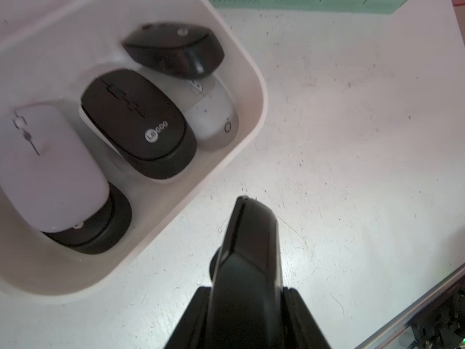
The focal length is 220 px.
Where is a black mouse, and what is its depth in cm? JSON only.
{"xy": [132, 115], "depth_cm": 18.0}
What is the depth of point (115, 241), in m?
0.193
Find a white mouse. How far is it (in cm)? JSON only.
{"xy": [51, 178], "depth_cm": 16.9}
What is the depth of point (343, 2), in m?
0.310
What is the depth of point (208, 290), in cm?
9.1
